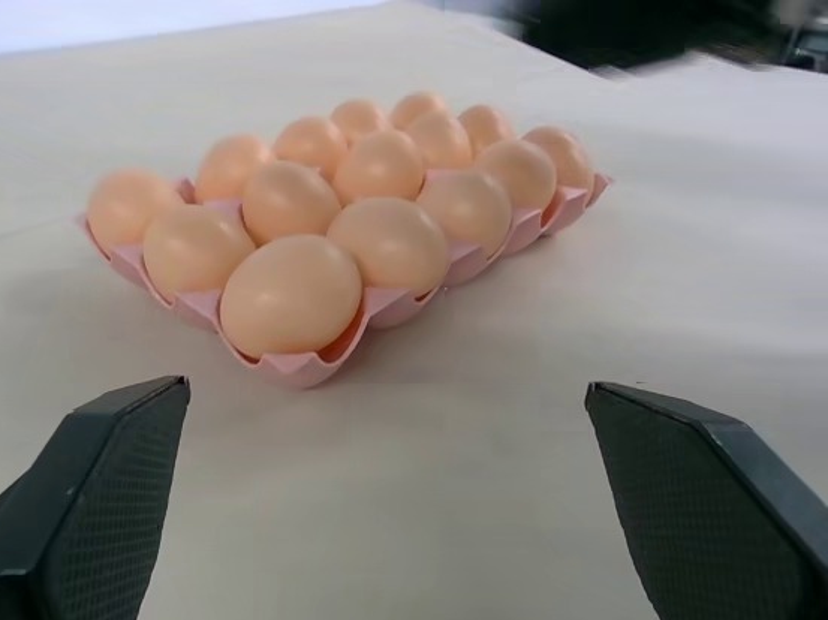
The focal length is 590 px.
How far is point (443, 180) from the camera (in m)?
0.219
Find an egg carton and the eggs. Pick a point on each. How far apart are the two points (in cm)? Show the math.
Egg carton: pixel (301, 364), depth ≈ 17.5 cm
Eggs: pixel (291, 294), depth ≈ 17.3 cm
Gap across the image ≈ 2.1 cm
Depth gap = 17.5 − 17.3 = 0.2 cm
Straight-line distance = √(gap across the image² + depth gap²) = √(2.1² + 0.2²) = 2.1 cm
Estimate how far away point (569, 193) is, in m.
0.242
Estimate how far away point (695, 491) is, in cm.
7.2
